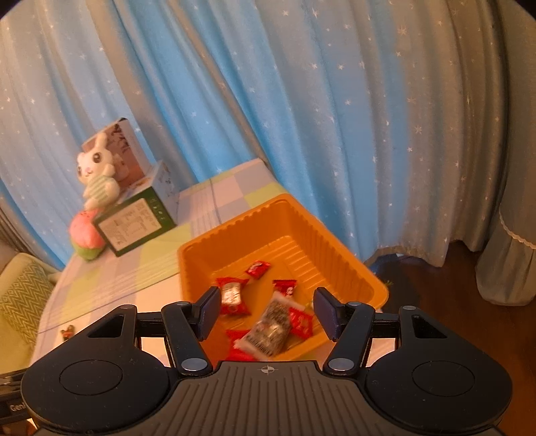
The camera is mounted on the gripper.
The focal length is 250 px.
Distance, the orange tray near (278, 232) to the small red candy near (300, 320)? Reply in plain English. From the orange tray near (278, 232) to the small red candy near (300, 320) it is 19.6 centimeters.
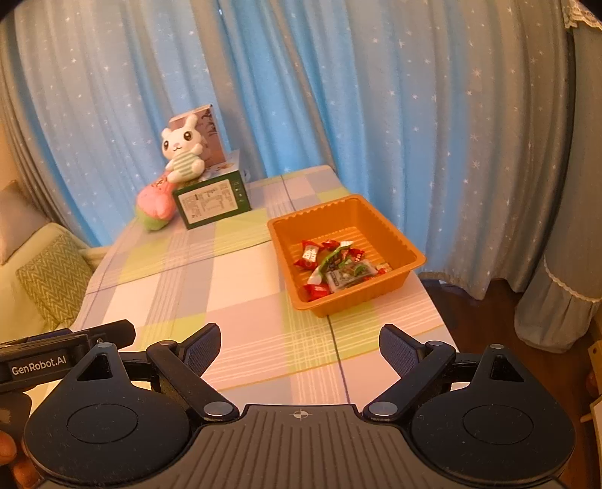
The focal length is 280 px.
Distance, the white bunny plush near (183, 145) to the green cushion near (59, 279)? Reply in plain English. From the white bunny plush near (183, 145) to the green cushion near (59, 279) it is 105.5 centimeters.
